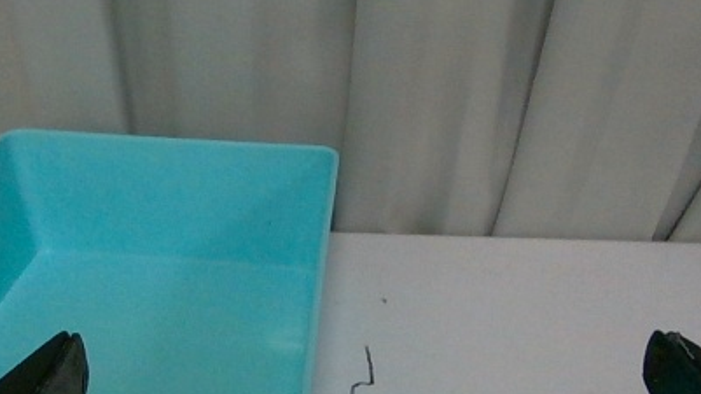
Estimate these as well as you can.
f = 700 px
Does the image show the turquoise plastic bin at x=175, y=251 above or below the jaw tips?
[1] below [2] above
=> [2]
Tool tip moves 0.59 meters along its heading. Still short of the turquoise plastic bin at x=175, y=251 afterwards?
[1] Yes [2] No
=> [2]
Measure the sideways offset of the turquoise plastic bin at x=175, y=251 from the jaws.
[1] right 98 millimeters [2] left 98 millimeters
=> [2]
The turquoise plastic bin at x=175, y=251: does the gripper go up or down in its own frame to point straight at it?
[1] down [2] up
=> [1]
